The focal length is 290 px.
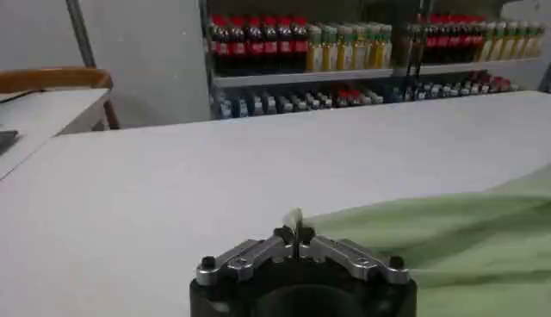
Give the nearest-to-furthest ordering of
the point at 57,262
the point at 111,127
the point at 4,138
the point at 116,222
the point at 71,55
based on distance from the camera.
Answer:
the point at 57,262, the point at 116,222, the point at 4,138, the point at 111,127, the point at 71,55

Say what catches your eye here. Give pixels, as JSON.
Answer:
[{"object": "shirt", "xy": [448, 233]}]

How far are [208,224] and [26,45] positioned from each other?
184.7 centimetres

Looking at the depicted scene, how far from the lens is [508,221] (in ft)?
0.98

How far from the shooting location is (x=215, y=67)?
129.0cm

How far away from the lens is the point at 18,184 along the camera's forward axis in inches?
14.89

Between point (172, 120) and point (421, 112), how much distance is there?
1581 mm

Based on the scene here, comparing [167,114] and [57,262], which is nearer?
[57,262]

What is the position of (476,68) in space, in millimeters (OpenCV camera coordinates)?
(1106, -517, 1556)

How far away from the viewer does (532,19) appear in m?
1.92

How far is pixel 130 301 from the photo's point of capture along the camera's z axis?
0.22 metres

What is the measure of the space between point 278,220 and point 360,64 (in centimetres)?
127.9

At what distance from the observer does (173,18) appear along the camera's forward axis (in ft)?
5.16

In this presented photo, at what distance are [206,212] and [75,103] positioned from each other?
0.62 metres

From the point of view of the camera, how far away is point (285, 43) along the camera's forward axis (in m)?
1.26

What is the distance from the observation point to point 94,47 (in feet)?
5.13

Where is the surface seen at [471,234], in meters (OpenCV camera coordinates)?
(0.196, 0.073, 0.283)

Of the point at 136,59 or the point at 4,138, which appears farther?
the point at 136,59
